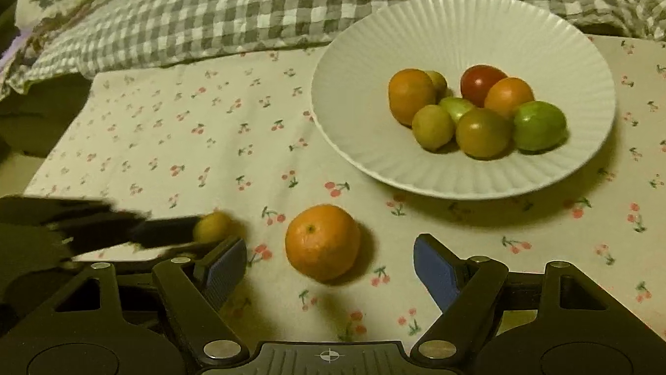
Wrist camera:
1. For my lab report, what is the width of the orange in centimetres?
~4.2 cm
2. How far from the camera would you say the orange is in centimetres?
~18.7 cm
